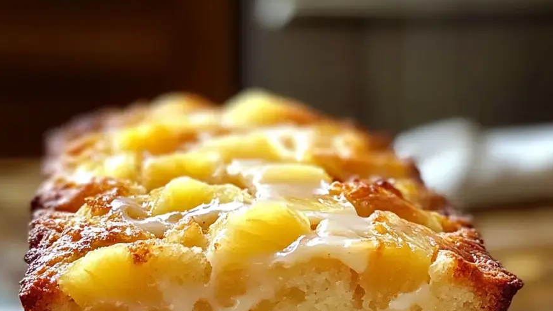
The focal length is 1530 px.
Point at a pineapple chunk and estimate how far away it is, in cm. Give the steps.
Pixel: (132, 273)
Endpoints: (58, 283), (205, 261)
Apparent size = √((205 - 58)² + (283 - 261)²) = 149 px
Actual size ≈ 3.5 cm
Distance = focal length × actual size / apparent size = 1530 × 3.5 / 149 = 35.9 cm
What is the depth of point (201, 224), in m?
0.377
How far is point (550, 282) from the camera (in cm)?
50.9
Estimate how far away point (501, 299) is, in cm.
36.2
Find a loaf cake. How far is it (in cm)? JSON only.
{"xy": [252, 283], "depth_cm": 35.7}
